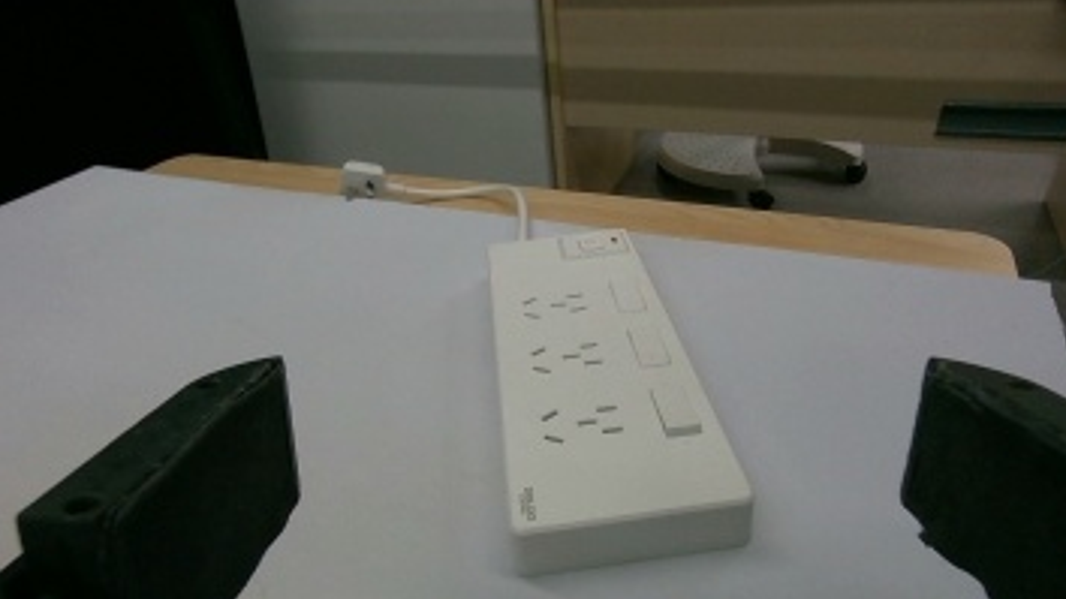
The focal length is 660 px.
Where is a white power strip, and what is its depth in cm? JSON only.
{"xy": [630, 492], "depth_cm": 23.2}
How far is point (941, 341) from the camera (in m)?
0.32
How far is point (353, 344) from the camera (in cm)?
36.3
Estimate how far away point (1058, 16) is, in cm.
109.9
